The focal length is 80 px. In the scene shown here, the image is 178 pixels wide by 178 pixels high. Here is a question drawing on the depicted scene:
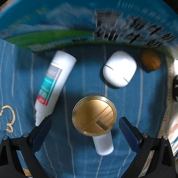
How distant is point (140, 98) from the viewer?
0.427 ft

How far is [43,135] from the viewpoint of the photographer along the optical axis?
7.2cm

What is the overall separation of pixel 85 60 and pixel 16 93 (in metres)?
0.163

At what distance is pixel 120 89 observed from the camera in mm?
130

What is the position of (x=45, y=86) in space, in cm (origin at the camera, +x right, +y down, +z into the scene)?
(-6.2, -0.5, 11.0)

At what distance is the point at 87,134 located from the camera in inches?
4.25

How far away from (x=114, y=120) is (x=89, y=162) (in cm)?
13.4

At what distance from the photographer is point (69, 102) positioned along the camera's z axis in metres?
0.132

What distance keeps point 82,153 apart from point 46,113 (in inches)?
4.36

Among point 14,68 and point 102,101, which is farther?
point 14,68

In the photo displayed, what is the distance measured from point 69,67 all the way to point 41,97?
0.060 m

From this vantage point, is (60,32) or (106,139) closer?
(60,32)

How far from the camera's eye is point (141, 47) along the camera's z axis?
0.114 metres

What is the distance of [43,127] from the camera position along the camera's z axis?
3.07 inches

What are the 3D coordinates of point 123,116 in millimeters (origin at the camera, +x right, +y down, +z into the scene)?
(60, 46, 132)

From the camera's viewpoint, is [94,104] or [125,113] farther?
[125,113]

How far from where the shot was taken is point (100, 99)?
4.18 inches
